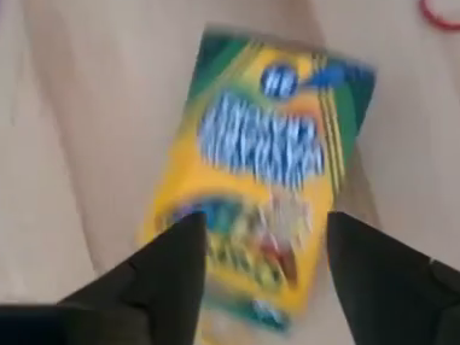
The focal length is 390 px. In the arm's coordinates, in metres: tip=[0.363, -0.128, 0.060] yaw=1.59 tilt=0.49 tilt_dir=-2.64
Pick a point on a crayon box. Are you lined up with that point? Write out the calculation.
Crayon box: pixel (260, 173)
Spot straight below the gripper: (286, 222)
Gap right in the picture ~ -0.010 m
Gap up in the picture ~ 0.018 m
Picture right, in the arm's axes = (cos(yaw), sin(yaw)) = (cos(1.59), sin(1.59)) = (-0.019, 1.000)
Picture up, in the arm's axes = (-sin(yaw), cos(yaw)) = (-1.000, -0.019)
Move = gap right * picture right + gap up * picture up = -0.010 * (-0.019, 1.000) + 0.018 * (-1.000, -0.019) = (-0.018, -0.010) m
New position = tip + move = (0.363, -0.128) + (-0.018, -0.010) = (0.345, -0.138) m
Length of the move = sqrt((-0.018)**2 + (-0.010)**2) = 0.021 m
Lined up (within 0.02 m)? 0.021 >= 0.02, so no
